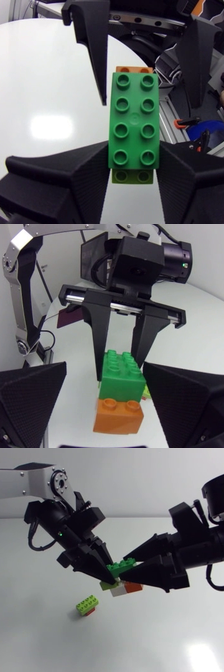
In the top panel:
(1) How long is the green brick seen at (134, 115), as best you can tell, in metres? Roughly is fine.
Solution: 0.06 m.
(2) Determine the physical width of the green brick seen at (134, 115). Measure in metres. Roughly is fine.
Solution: 0.03 m.
